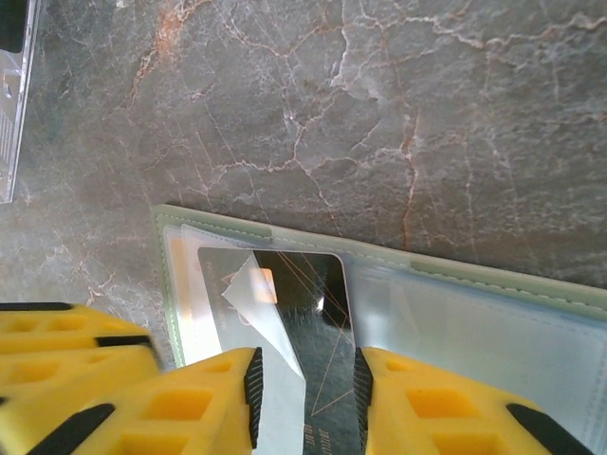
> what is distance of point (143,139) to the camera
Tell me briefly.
Somewhere near 0.138 m.
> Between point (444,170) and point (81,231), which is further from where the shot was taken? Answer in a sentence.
I think point (81,231).
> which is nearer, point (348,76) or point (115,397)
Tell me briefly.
Looks like point (115,397).
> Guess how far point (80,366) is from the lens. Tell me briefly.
Close to 0.096 m.
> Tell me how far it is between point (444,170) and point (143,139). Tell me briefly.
Around 0.109 m, point to point.
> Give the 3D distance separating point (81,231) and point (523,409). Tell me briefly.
Around 0.200 m.
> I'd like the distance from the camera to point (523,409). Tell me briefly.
About 0.061 m.
